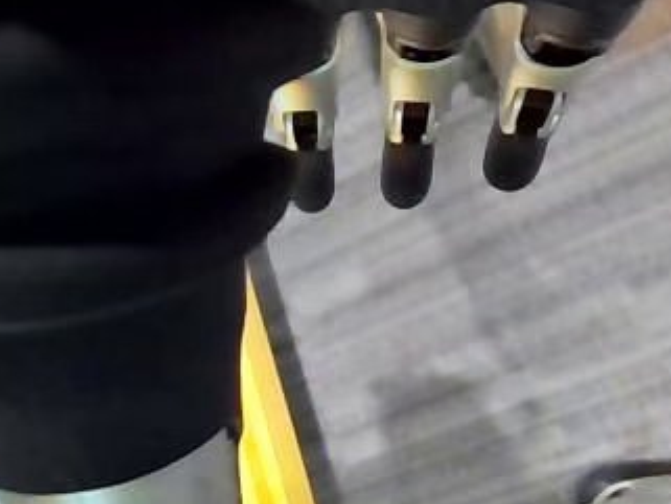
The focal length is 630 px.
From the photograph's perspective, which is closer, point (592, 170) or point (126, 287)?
point (126, 287)

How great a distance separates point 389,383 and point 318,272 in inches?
5.55

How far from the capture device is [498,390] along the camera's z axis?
22.82 inches

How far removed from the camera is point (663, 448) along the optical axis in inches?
20.58

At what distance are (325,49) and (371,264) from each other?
59.0 cm

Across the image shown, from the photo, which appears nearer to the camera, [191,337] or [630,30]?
[191,337]

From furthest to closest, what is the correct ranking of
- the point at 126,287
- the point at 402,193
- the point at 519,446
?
the point at 519,446 > the point at 402,193 > the point at 126,287

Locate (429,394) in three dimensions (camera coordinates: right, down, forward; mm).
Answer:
(90, 135, 599)

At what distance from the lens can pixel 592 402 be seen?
551 millimetres

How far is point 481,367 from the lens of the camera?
0.590 m

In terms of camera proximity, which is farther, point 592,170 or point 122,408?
point 592,170

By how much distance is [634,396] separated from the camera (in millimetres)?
541

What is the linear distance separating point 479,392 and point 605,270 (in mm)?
155

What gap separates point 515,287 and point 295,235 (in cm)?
23.6

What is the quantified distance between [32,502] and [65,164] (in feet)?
0.106

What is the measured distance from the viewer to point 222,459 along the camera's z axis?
65 mm

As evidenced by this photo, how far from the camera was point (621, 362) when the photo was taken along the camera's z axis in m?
0.552

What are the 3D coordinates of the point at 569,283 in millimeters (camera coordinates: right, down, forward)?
(212, 29, 587)

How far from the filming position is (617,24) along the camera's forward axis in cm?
12.0

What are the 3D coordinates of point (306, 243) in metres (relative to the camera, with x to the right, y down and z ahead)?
(-0.032, -0.009, 0.689)

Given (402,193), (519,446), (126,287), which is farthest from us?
(519,446)

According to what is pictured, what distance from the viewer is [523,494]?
54.6 cm

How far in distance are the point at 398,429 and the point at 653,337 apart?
23.7 centimetres
